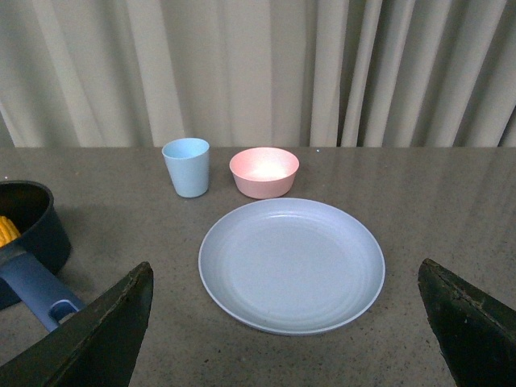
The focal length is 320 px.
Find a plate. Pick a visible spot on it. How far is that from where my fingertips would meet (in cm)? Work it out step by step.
Where the fingertips would meet: pixel (283, 269), depth ~ 10.0 cm
Plate: pixel (293, 266), depth ~ 40.9 cm
Ahead = object depth - fingertip depth = 40.9 - 10.0 = 30.9 cm
Right of the fingertips ~ 3.6 cm
Down from the fingertips ~ 6.6 cm
Straight-line distance = sqrt(ahead**2 + right**2 + down**2) = sqrt(30.9**2 + 3.6**2 + 6.6**2) = 31.8 cm
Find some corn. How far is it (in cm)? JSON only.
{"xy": [6, 234], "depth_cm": 41.9}
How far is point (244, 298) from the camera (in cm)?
36.9
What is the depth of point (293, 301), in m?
0.365
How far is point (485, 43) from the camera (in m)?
0.583
